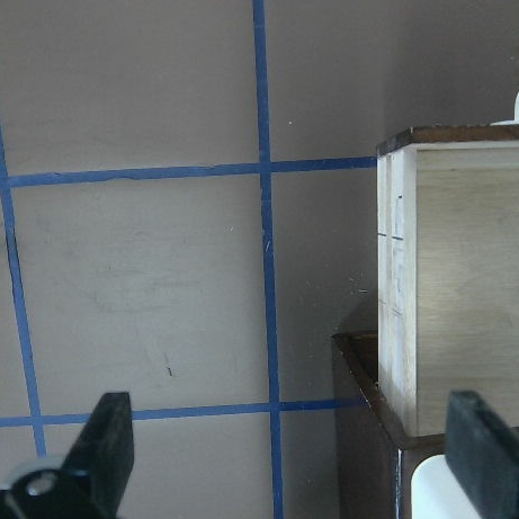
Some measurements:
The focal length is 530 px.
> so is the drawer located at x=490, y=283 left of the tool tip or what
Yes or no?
No
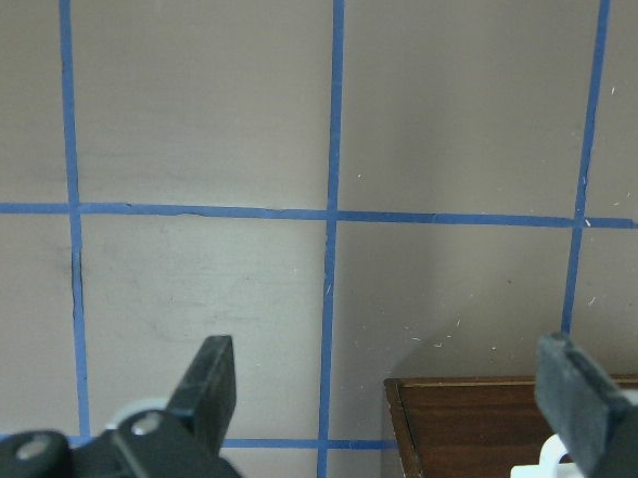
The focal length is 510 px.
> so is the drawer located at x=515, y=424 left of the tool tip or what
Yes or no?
No
